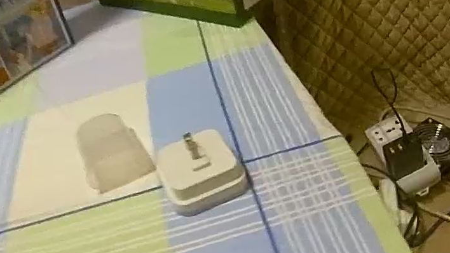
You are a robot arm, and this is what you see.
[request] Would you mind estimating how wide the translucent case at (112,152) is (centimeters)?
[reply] 5.9
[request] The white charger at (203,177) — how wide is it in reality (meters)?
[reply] 0.063
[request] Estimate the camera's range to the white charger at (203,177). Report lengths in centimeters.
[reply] 36.7
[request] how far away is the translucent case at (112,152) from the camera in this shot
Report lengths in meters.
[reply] 0.451
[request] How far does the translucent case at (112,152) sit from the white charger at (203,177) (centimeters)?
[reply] 11.6
